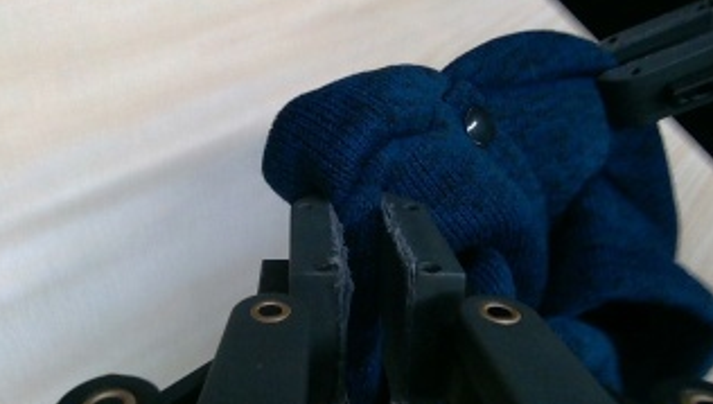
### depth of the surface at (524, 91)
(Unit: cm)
Approximately 16.6 cm.

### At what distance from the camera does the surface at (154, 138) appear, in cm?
Roughly 21.5 cm from the viewpoint.

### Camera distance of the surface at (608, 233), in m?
The camera is 0.168 m from the surface at (608, 233).

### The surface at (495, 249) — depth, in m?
That's 0.116 m.

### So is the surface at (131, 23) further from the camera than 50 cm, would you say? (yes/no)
No.

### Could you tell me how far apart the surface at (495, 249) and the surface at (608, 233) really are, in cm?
My estimate is 7.2 cm.

